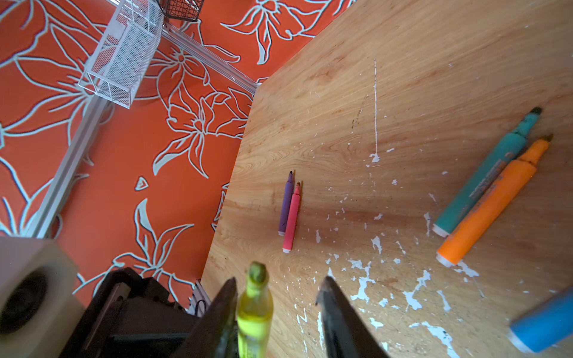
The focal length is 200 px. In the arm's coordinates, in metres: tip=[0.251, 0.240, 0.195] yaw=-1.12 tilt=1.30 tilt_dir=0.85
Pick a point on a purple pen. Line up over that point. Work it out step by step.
Purple pen: at (287, 198)
Where the gripper would land: (439, 304)
Offset right in the picture: about -0.189 m
Offset up in the picture: about 0.181 m
Picture right, in the arm's axes = (cos(yaw), sin(yaw)) = (cos(-1.12), sin(-1.12)) = (0.436, -0.900)
Picture up, in the arm's axes = (-sin(yaw), cos(yaw)) = (0.900, 0.436)
Move = offset right * picture right + offset up * picture up = -0.189 * (0.436, -0.900) + 0.181 * (0.900, 0.436) = (0.080, 0.249) m
New position = tip + move = (0.251, 0.240) + (0.080, 0.249) = (0.331, 0.489) m
Distance to move = sqrt(0.080^2 + 0.249^2) = 0.262 m
Lined up before the move (within 0.02 m)? 0.262 >= 0.02, so no
